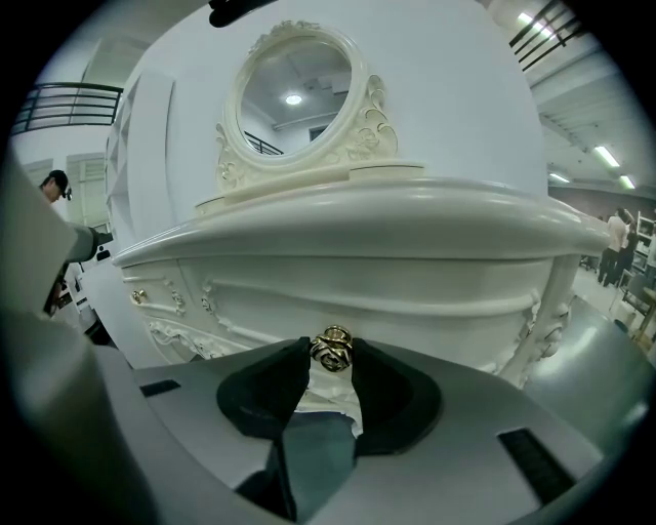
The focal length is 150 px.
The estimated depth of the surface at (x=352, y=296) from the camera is 8.8 centimeters.
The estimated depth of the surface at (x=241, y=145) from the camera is 42.7 centimeters.
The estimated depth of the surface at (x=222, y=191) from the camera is 49.8 centimeters.
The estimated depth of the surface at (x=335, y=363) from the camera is 9.2 centimeters.
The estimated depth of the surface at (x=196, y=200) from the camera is 56.6 centimeters.
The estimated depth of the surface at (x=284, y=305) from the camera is 10.2 centimeters.
